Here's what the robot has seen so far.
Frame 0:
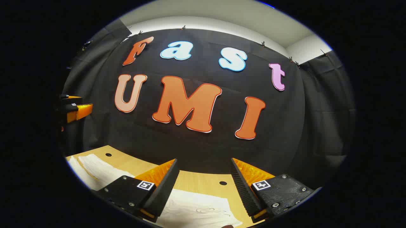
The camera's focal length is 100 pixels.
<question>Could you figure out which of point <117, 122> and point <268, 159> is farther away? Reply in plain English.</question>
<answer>Looks like point <268, 159>.</answer>
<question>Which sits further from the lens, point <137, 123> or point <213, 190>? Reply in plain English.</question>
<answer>Point <137, 123> is deeper.</answer>
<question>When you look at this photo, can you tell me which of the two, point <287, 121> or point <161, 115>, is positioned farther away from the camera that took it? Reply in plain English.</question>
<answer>Point <287, 121> is more distant.</answer>
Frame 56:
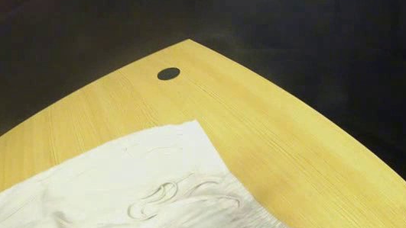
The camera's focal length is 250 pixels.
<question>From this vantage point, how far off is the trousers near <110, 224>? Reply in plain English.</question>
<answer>About 26.7 cm.</answer>
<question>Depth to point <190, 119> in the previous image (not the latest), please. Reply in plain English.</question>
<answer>53.2 cm from the camera.</answer>
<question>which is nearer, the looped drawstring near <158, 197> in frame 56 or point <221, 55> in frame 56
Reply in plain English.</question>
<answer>That's the looped drawstring near <158, 197> in frame 56.</answer>
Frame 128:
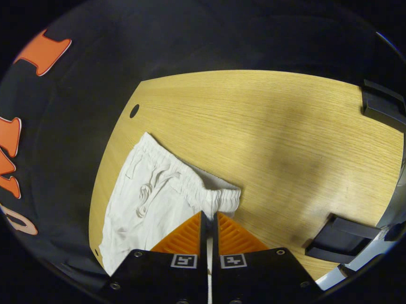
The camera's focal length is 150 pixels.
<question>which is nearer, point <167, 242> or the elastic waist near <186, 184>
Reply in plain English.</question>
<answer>Should be point <167, 242>.</answer>
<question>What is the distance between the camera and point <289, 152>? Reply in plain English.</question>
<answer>Point <289, 152> sits about 13.6 cm away.</answer>
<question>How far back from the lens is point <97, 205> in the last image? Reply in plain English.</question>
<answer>Point <97, 205> in the last image sits about 43.6 cm away.</answer>
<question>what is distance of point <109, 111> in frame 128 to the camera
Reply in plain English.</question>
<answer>45.7 cm from the camera.</answer>
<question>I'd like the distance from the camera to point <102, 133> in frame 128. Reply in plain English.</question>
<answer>It's 47.2 cm away.</answer>
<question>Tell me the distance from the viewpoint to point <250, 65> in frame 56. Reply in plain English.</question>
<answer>71.0 cm or so.</answer>
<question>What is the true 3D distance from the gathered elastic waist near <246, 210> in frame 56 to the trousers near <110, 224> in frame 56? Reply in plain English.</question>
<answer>The distance is about 17.5 cm.</answer>
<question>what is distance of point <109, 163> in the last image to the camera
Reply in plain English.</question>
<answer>That's 42.1 cm.</answer>
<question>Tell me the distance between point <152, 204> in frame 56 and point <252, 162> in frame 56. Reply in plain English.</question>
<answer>It comes to 15.0 cm.</answer>
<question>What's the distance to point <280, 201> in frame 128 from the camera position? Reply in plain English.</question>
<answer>Its depth is about 12.7 cm.</answer>
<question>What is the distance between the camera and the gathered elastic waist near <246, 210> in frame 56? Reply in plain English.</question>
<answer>Its depth is about 26.4 cm.</answer>
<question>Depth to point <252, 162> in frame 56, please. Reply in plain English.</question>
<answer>Approximately 32.5 cm.</answer>
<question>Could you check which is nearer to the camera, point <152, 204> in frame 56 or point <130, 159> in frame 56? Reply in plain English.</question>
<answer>I'd say point <152, 204> in frame 56.</answer>
